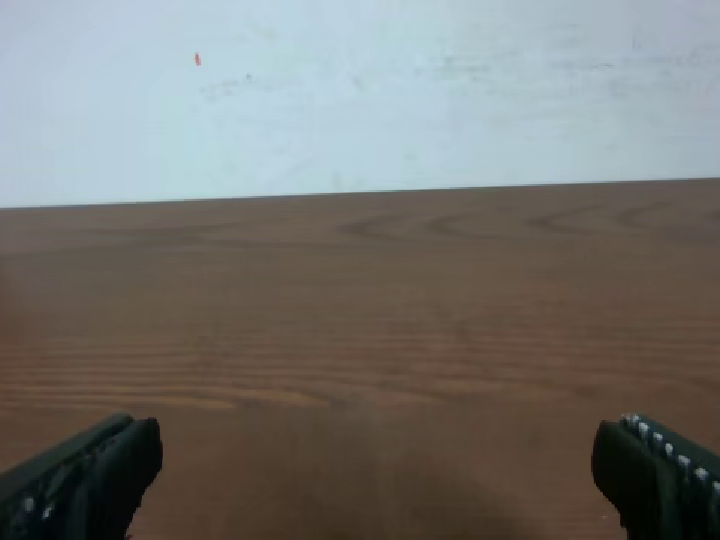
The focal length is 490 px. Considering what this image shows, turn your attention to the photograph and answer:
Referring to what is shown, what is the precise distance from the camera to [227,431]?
312mm

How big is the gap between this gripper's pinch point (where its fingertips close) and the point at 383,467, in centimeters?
20.2

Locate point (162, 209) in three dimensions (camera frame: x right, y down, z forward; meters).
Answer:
(-0.246, -0.076, 0.619)

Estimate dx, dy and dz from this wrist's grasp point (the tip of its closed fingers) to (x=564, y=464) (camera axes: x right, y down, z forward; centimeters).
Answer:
(11.4, 7.7, 17.7)

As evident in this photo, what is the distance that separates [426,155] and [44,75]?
44.8 cm

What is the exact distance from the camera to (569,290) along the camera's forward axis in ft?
1.351

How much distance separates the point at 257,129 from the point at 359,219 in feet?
0.544

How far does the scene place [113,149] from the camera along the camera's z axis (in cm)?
60.5

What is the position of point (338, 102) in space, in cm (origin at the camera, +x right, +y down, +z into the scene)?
(-2.4, -19.3, 56.4)

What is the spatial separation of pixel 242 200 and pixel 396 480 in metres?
0.443

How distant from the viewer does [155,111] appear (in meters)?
0.578

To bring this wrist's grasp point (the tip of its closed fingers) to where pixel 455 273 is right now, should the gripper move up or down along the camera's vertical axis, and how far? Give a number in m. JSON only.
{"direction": "up", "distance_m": 0.030}

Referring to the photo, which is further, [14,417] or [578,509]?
[14,417]

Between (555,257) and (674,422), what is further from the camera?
(555,257)

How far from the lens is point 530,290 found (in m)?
0.416

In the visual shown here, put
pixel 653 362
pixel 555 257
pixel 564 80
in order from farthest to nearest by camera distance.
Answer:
pixel 564 80 > pixel 555 257 > pixel 653 362

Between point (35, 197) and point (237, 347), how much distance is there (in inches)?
17.52

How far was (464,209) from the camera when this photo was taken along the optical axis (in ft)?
1.839

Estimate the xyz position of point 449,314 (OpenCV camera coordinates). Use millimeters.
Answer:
(73, 36, 397)

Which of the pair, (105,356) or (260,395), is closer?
(260,395)

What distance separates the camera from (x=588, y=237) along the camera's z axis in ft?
1.598

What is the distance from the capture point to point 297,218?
57.1cm

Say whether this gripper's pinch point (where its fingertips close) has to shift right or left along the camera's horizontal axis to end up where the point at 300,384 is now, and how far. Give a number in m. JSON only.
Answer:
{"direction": "left", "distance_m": 0.044}

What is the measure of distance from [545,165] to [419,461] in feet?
1.438

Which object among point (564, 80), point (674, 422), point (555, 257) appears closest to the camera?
point (674, 422)

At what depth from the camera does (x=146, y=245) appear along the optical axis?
1.764 ft

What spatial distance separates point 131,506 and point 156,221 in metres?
0.550
